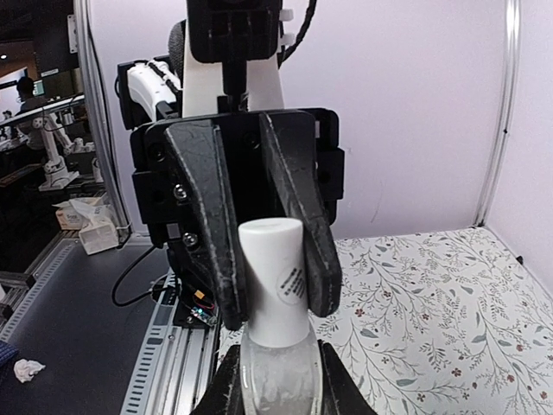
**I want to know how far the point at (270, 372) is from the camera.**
6.4 centimetres.

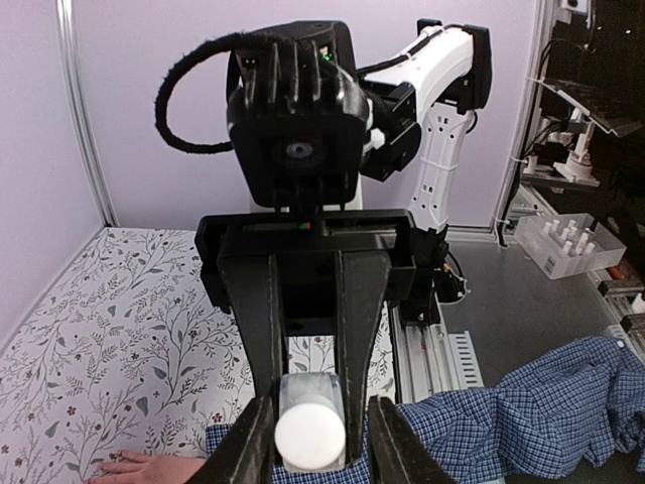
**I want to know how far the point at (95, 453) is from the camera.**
33.2 centimetres.

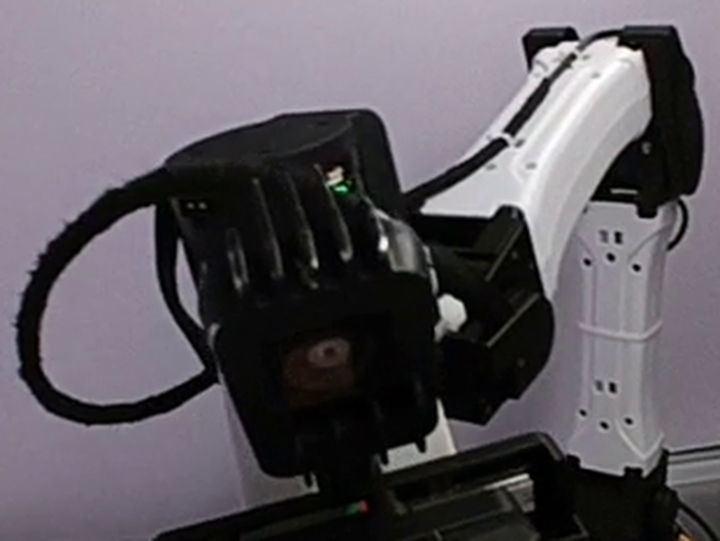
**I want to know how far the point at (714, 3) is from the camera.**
66.0 centimetres.

